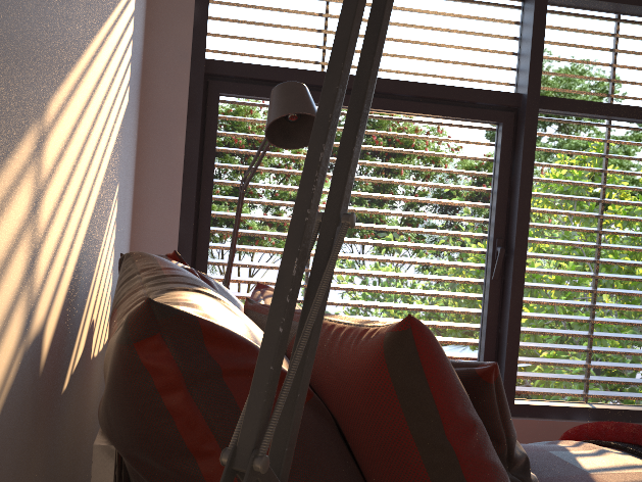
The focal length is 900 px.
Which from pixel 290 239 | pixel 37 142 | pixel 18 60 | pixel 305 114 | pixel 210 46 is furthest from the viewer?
pixel 210 46

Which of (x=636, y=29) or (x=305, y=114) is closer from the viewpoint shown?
(x=305, y=114)

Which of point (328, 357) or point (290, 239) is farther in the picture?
point (328, 357)

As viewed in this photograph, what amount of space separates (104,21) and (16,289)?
100 centimetres

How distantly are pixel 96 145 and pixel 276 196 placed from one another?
84.7 inches

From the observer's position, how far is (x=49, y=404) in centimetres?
134

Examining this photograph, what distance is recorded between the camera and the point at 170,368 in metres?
1.07

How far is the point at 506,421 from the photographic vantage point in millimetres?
1590

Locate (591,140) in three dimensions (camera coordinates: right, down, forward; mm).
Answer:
(1251, -463, 4220)

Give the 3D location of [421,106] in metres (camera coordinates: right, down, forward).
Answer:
(0.44, -0.59, 4.04)

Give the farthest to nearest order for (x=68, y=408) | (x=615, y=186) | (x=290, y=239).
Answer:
(x=615, y=186)
(x=68, y=408)
(x=290, y=239)

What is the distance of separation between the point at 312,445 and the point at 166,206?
2612mm

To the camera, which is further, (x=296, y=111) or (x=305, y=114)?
(x=305, y=114)

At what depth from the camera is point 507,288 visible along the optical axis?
406 cm

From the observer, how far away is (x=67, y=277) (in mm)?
1473

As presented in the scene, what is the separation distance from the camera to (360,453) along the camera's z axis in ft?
4.34

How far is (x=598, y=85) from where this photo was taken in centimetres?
423

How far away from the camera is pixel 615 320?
4.23 meters

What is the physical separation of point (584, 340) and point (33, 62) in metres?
3.62

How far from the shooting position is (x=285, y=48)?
399cm

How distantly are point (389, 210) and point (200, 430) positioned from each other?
3.01m

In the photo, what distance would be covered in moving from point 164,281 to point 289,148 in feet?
5.19

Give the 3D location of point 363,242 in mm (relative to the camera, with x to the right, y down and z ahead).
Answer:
(191, 8, 4038)
